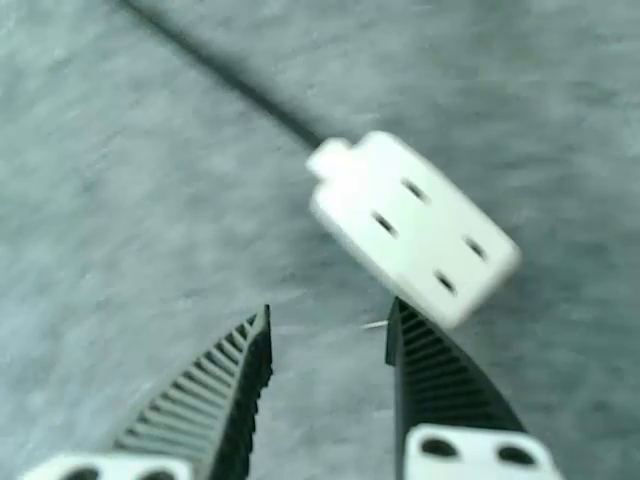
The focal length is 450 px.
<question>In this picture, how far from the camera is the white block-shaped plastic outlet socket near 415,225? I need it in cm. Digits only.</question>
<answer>12.1</answer>
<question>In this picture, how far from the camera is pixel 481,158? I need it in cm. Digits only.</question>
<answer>13.8</answer>
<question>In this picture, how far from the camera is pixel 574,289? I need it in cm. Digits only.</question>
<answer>13.9</answer>
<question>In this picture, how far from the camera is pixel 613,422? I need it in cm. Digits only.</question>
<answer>14.1</answer>
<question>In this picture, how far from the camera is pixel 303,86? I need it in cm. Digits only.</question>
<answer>14.1</answer>
